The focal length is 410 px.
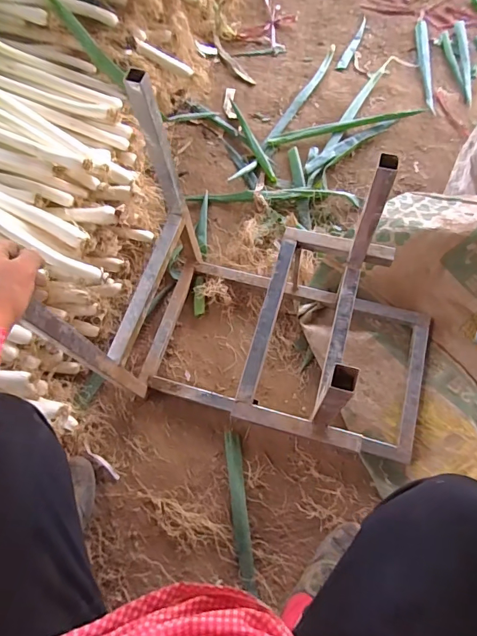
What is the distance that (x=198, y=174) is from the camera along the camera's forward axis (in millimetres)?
1040

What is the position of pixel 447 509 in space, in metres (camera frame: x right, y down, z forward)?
(0.184, 0.169, 0.361)

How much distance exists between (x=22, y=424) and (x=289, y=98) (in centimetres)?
107.6

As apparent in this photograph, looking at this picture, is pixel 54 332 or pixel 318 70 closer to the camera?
pixel 54 332

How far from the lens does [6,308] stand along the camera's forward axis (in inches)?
14.70

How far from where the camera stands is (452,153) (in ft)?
3.366

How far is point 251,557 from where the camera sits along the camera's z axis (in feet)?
2.358

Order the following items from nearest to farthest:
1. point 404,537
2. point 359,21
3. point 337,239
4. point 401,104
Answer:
point 404,537 → point 337,239 → point 401,104 → point 359,21

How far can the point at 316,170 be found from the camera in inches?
39.70

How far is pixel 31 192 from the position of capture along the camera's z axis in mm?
771

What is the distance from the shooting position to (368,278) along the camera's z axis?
880mm

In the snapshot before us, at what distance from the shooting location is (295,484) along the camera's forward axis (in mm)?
758

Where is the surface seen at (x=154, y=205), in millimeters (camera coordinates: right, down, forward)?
(-197, -266, 965)

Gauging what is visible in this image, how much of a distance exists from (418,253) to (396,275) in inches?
2.47

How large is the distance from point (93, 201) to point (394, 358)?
69.0 centimetres

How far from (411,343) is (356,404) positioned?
0.170 metres

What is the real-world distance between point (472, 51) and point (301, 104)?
1.818 ft

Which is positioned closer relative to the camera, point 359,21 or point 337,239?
point 337,239

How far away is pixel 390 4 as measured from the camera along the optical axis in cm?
127.1

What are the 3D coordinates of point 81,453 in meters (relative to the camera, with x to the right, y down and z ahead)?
(-0.298, 0.257, 0.793)

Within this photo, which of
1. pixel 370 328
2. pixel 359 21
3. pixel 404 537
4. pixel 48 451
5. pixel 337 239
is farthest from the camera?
pixel 359 21

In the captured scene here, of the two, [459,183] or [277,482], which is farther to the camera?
[459,183]

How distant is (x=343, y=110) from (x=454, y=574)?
3.622 feet
